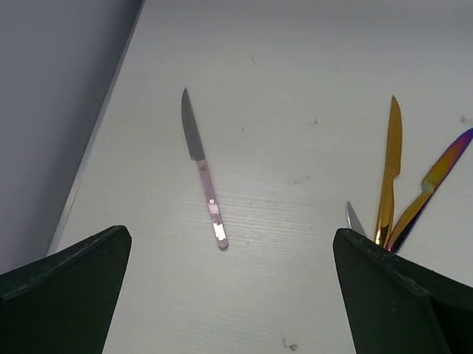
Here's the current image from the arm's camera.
**Question:** If the image were wrongly displayed as its mirror image, which way would one look from the slim iridescent knife seen at 189,124 to find the gold knife seen at 395,129, right or left?
**Answer:** Left.

**Question:** Would a hand coming straight in from the left edge of the frame pass the pink handle's horizontal position before reaching the gold knife seen at 395,129's?
**Answer:** Yes.

